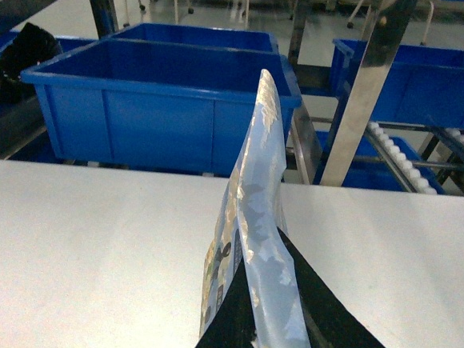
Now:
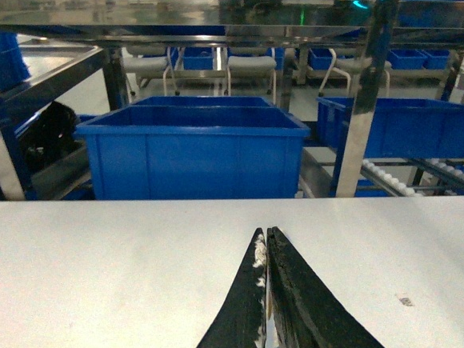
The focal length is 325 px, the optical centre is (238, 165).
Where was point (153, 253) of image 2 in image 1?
[92, 240]
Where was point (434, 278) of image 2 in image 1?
[407, 308]
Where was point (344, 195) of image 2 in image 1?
[330, 182]
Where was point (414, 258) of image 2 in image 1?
[390, 277]
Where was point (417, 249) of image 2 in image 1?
[397, 265]
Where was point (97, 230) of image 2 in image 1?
[37, 202]
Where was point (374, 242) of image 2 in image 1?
[349, 251]
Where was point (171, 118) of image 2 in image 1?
[155, 57]
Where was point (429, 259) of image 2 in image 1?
[408, 281]
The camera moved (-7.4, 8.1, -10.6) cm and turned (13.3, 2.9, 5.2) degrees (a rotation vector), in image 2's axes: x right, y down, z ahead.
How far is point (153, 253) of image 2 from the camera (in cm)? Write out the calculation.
Match in image 1: (92, 240)
Lens distortion: small
Corrected for the turn = (92, 240) rotated by (-13.3, -2.9, -5.2) degrees = (69, 345)
Shift in y = 345 - 253 = 92 px
Pixels from centre = 345 - 165 = 180 px
Depth = (focal length * move down - pixels from centre * move ahead) / shift = (325 * 8.1 - 180 * (-10.6)) / 92 = (2632.5 - (-1908)) / 92 = 4540.5 / 92 = 49.4 cm
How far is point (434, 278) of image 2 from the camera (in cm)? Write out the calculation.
Match in image 1: (407, 308)
Lens distortion: small
Corrected for the turn = (407, 308) rotated by (-13.3, -2.9, -5.2) degrees = (425, 386)
Shift in y = 386 - 278 = 108 px
Pixels from centre = 386 - 165 = 221 px
Depth = (focal length * move down - pixels from centre * move ahead) / shift = (325 * 8.1 - 221 * (-10.6)) / 108 = (2632.5 - (-2342.6)) / 108 = 4975.1 / 108 = 46.1 cm
